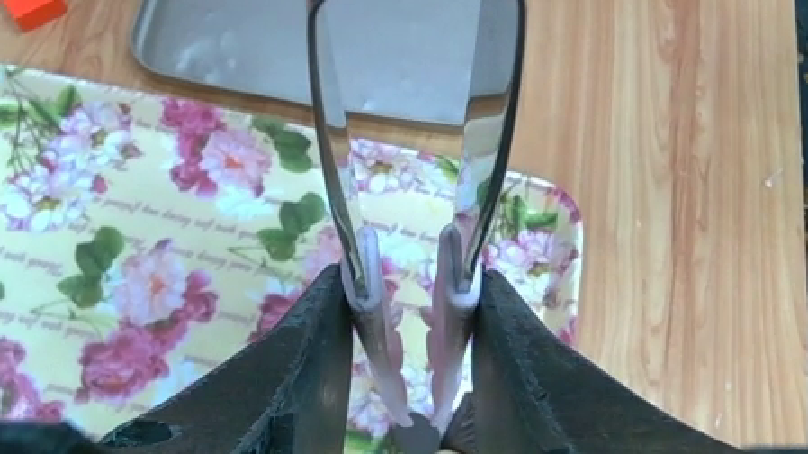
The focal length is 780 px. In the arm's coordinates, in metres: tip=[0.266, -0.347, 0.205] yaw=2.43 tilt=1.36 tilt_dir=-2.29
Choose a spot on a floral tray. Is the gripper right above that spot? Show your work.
Floral tray: at (96, 242)
Spot straight below the gripper: (379, 443)
Gap right in the picture ≈ -0.126 m
Gap up in the picture ≈ 0.080 m
Picture right, in the arm's axes = (cos(yaw), sin(yaw)) = (cos(2.43), sin(2.43)) = (-0.757, 0.653)
Picture up, in the arm's axes = (-sin(yaw), cos(yaw)) = (-0.653, -0.757)
Move = gap right · picture right + gap up · picture up = -0.126 · (-0.757, 0.653) + 0.080 · (-0.653, -0.757) = (0.043, -0.143) m
New position = tip + move = (0.266, -0.347) + (0.043, -0.143) = (0.309, -0.490) m
Length of the move = √(0.043² + (-0.143)²) = 0.149 m
Lined up (within 0.02 m)? 0.149 ≥ 0.02, so no
